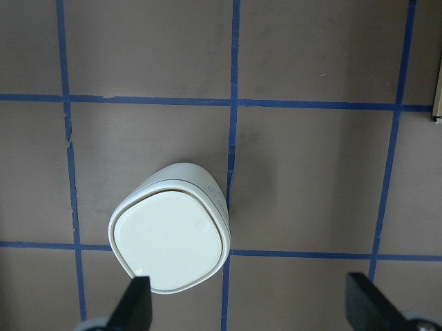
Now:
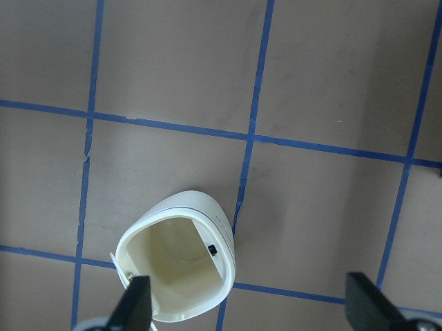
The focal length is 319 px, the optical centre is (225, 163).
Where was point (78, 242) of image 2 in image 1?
[74, 229]
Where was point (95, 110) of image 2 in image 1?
[70, 93]
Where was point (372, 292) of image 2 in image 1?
on the gripper
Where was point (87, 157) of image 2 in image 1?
[69, 143]
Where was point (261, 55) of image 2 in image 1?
[234, 13]
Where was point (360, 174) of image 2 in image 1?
[350, 127]
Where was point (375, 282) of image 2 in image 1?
[374, 233]
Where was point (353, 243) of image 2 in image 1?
[349, 198]
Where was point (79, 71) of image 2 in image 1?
[47, 53]
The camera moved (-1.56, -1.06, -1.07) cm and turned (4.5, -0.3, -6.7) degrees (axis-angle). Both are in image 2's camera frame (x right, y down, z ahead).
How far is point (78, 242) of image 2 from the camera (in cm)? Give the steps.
Same point in image 1: (74, 229)
Lens distortion: small
With the camera's turn undone = (74, 229) rotated by (-4.5, 0.3, 6.7) degrees = (65, 237)
Parallax in x = 65 - 78 = -13 px
Pixels from centre = 65 - 225 = -160 px
Depth = (focal length · move right - pixels from centre · move ahead) / parallax = (319 · (-1.56) - (-160) · (-1.07)) / (-13) = (-497.64 - 171.2) / (-13) = -668.84 / (-13) = 51.4 cm
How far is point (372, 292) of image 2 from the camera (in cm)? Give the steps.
Same point in image 1: it moves with the camera, so can't triangulate
Estimated depth ≈ 12.4 cm
